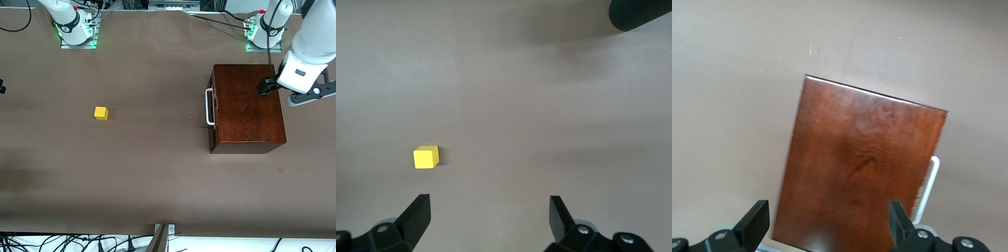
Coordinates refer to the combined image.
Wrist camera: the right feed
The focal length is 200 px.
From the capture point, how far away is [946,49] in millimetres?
520

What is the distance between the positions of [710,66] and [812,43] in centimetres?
32.2

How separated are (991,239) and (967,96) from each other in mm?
408

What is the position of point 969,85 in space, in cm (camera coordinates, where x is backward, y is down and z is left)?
(-52.4, -11.2, -33.1)

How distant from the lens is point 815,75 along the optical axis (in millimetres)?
572

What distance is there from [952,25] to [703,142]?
797mm

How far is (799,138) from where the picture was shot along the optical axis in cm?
38.3

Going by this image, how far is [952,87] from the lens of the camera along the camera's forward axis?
530 mm

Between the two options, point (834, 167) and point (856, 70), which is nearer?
point (834, 167)

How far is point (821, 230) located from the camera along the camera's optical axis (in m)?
0.402

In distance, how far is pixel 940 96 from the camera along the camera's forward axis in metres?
0.537

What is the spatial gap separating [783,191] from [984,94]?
54.3 centimetres

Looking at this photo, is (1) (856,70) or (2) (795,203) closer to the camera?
(2) (795,203)

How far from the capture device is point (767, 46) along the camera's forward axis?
22.76 inches

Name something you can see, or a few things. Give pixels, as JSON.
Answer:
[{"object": "handle", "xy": [929, 189]}]

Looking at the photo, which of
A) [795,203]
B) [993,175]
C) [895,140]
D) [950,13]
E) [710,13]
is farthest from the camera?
[710,13]

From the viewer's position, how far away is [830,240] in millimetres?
402

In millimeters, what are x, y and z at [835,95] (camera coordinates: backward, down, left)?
(-362, -59, 10)
